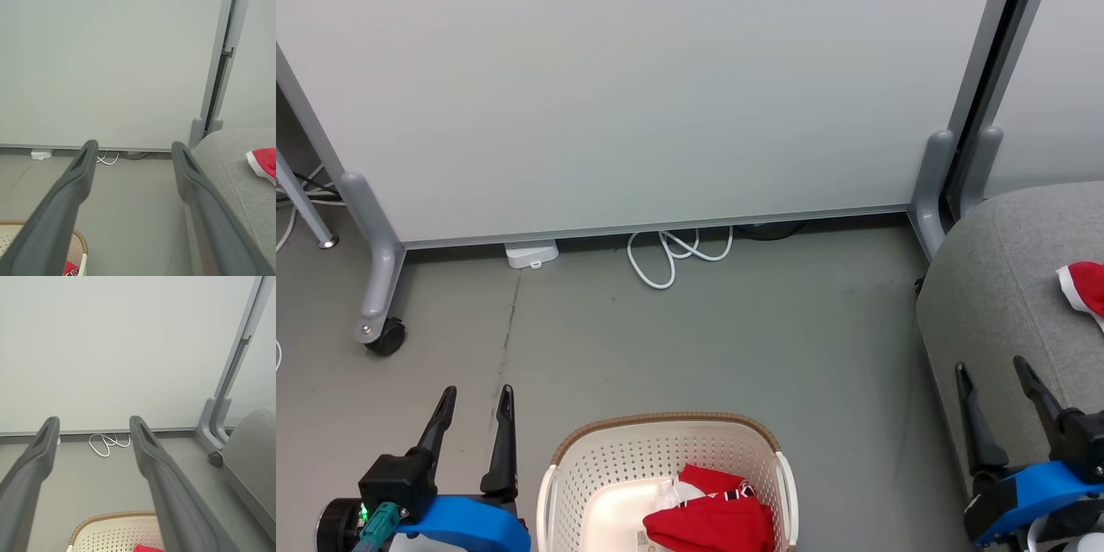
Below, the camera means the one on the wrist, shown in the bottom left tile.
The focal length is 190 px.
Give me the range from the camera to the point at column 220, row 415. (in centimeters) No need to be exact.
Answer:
96 centimeters.
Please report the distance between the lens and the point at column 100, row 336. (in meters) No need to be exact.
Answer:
0.62 meters.
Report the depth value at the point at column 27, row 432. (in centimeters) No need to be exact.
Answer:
72 centimeters.
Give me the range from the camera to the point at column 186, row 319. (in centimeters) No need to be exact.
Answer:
68 centimeters.
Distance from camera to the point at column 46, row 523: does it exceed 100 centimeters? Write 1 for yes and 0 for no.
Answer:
0
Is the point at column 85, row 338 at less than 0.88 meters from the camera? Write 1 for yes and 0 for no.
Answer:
1
